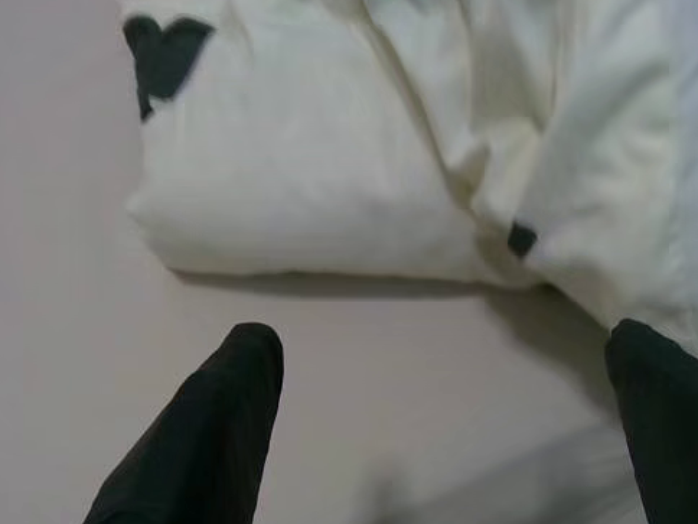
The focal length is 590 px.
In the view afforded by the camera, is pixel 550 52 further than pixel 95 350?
No

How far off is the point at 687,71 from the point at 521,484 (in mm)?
169

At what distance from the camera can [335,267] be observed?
0.281m

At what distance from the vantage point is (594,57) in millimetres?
166

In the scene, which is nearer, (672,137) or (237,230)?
(672,137)

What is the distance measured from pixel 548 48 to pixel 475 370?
14.5 cm

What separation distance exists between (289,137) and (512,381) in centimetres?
14.6

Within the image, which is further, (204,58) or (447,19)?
(204,58)

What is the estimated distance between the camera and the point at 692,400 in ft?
0.247

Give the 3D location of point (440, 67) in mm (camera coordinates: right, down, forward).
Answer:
(36, -76, 230)

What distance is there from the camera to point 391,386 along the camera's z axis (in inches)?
10.73

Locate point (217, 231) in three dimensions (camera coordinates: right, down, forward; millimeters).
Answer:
(-61, -14, 283)

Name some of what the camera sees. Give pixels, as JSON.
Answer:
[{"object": "bare mattress", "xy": [32, 220]}]

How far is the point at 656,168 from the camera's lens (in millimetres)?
158

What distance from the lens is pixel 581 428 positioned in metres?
0.243

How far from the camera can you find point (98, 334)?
0.331 metres

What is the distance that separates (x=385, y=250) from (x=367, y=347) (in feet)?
0.170

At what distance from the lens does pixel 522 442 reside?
0.806 feet
